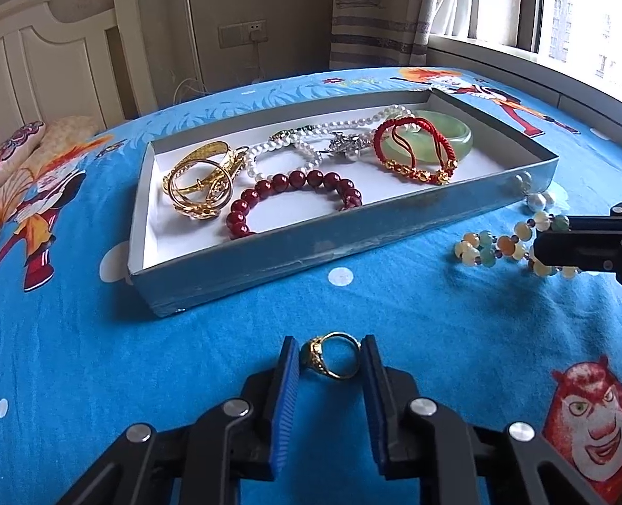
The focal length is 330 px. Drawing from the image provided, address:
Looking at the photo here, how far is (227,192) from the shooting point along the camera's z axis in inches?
7.98

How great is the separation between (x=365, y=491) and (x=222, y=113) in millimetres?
399

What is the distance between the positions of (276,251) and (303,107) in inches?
7.31

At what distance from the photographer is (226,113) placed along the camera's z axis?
36.4 cm

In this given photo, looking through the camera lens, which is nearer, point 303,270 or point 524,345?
point 524,345

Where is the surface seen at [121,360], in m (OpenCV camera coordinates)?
(-0.091, 0.050, 0.131)

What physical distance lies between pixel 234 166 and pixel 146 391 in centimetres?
15.8

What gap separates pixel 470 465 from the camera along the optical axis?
0.168ft

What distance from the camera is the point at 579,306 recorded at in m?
0.129

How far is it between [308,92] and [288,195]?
10.32 inches

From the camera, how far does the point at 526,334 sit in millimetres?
124

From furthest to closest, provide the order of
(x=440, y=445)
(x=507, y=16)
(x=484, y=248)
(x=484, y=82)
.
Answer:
(x=507, y=16)
(x=484, y=82)
(x=484, y=248)
(x=440, y=445)

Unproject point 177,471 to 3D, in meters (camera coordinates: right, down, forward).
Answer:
(-0.033, 0.052, 0.061)

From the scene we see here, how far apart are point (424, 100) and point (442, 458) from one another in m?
0.341

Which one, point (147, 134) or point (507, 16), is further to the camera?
point (507, 16)

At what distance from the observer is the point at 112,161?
30.4cm

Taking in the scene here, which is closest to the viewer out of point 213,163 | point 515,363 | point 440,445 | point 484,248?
point 440,445

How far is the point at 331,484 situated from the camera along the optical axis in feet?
0.297

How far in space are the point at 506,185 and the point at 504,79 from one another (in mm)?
517

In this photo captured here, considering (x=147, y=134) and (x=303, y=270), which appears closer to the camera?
(x=303, y=270)

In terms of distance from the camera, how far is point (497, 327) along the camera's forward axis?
0.425ft

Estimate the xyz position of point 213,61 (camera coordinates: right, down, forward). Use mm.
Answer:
(-348, -667, 964)

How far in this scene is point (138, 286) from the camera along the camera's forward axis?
0.129 metres
